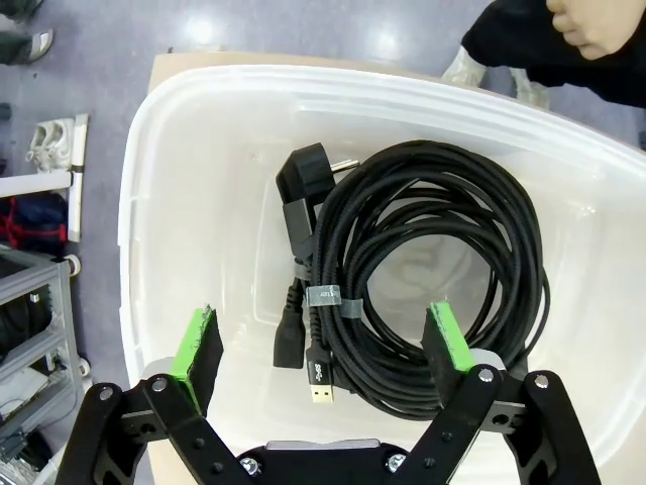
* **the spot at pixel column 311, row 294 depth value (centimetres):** 20.7
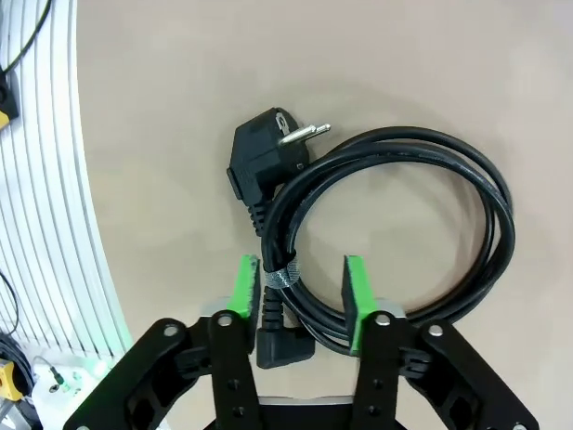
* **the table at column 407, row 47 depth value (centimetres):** 16.0
